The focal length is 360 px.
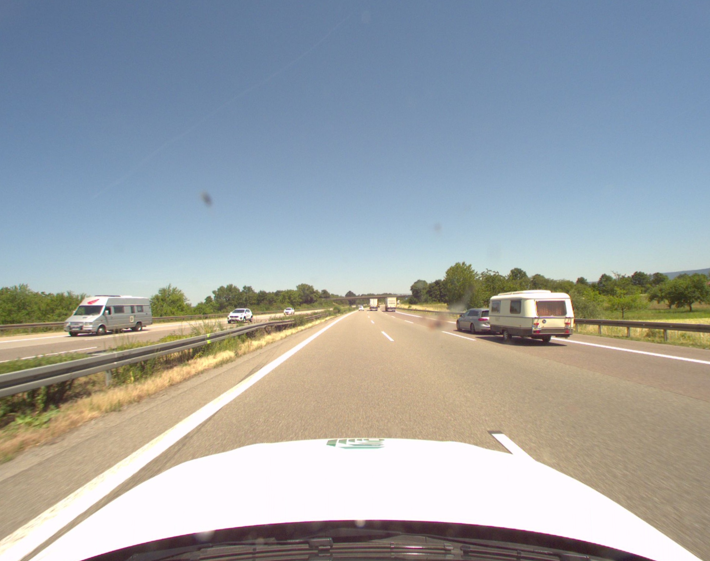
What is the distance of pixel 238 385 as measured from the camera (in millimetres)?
6952

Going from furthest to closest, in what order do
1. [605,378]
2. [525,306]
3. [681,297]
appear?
[681,297]
[525,306]
[605,378]

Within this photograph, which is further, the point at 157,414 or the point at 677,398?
the point at 677,398

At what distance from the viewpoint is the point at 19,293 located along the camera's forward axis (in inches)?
2795

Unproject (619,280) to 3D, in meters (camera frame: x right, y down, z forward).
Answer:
(44.96, 0.11, 61.31)

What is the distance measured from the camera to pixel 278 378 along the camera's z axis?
7.59 meters

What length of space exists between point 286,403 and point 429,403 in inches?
88.9

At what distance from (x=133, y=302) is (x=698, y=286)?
68892mm

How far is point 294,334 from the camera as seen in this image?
20.8 m

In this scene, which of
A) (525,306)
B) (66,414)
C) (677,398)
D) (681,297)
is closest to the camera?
(66,414)

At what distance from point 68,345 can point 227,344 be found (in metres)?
10.1

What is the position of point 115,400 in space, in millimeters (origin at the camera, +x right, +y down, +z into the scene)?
(-3924, 1939, 5679)

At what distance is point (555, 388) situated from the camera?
6464 millimetres

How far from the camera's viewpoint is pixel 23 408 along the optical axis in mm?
5065

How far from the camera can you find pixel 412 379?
7411 mm

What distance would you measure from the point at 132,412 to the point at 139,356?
266cm

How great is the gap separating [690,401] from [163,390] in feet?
29.8

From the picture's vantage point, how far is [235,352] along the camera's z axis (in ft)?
37.1

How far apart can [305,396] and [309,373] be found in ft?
6.86

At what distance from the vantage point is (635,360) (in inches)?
382

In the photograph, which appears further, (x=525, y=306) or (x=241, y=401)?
(x=525, y=306)

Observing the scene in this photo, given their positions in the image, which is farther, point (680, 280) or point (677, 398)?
point (680, 280)

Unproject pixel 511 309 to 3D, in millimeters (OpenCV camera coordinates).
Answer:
(6484, 1204, 14815)
